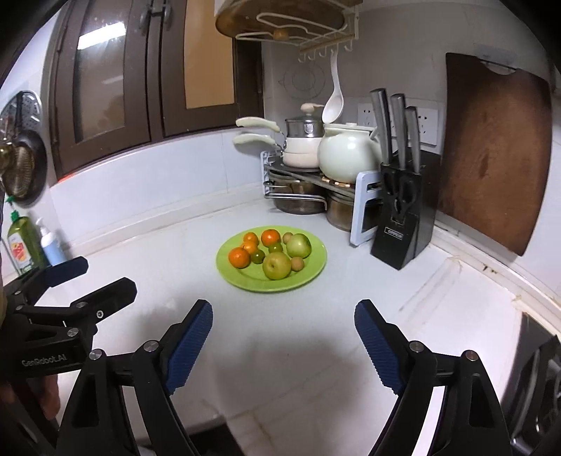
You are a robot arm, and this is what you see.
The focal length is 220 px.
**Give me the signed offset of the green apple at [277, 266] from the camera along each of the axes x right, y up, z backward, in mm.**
(-10, -43, -359)

